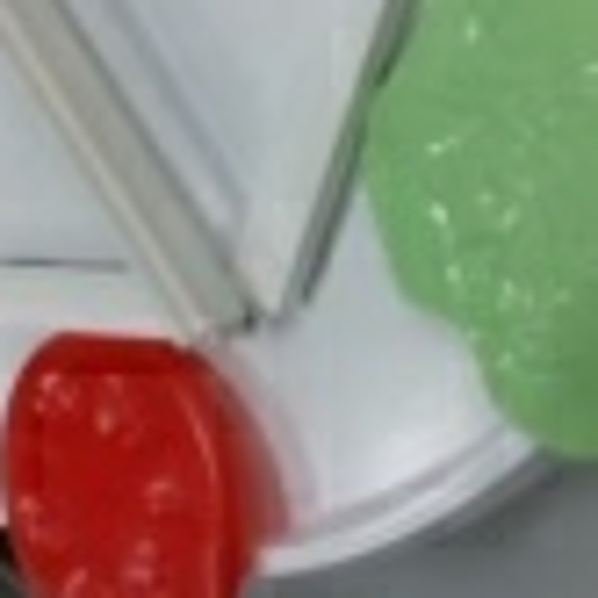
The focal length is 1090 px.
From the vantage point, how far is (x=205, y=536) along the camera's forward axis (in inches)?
7.56

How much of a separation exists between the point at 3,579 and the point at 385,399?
55.7cm

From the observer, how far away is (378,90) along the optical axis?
0.512 feet

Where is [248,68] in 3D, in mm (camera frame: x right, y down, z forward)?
(-8, -35, 172)

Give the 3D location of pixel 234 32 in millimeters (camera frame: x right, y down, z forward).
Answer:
(-10, -41, 172)

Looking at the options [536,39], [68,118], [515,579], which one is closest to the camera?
[536,39]

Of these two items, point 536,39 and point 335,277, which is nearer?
point 536,39

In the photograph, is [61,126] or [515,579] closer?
[61,126]

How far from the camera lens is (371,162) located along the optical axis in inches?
6.30

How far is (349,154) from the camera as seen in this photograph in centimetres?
16.3

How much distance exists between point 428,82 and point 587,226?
0.030m

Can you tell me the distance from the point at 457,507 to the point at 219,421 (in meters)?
0.048

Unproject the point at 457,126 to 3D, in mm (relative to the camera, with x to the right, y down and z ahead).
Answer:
(21, -23, 147)

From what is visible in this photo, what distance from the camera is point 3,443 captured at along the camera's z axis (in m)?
0.224

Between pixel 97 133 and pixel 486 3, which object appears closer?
pixel 486 3

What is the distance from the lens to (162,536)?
0.652 feet

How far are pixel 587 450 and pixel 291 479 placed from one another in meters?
0.067

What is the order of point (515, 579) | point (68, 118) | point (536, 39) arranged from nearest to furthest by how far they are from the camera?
point (536, 39)
point (68, 118)
point (515, 579)

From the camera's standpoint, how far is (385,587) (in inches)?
12.07

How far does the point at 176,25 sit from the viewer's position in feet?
0.582

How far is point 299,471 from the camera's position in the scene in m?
0.194
